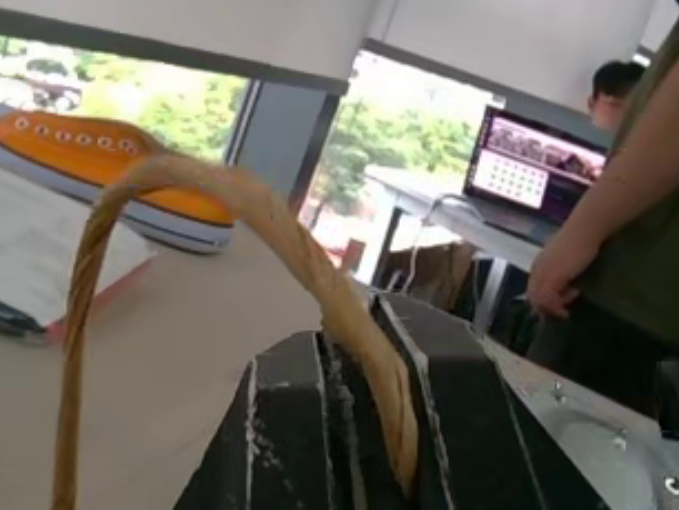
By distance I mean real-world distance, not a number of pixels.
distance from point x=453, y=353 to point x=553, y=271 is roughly 1.08 m
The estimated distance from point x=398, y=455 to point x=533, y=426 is 0.01 m.
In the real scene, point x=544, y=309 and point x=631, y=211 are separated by 0.17 m, point to point.
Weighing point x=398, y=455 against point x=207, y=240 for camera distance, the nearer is point x=398, y=455.
